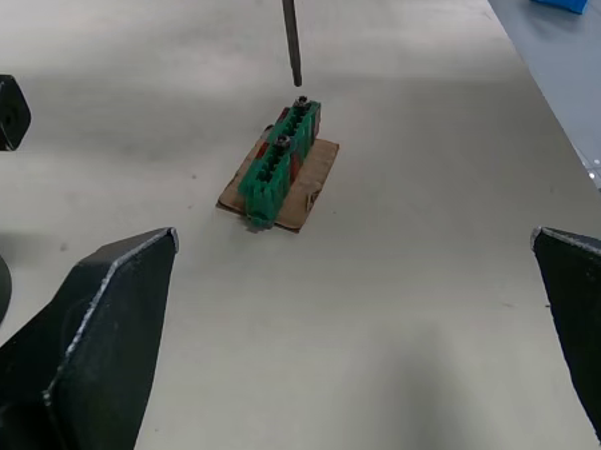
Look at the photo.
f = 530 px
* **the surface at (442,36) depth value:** 0.23m
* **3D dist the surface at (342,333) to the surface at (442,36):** 0.15m
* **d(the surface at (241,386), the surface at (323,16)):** 0.18m
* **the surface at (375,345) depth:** 0.13m
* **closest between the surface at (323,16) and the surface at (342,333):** The surface at (342,333)
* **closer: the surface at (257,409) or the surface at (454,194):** The surface at (257,409)
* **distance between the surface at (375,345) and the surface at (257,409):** 0.03m
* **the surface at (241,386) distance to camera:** 0.13m
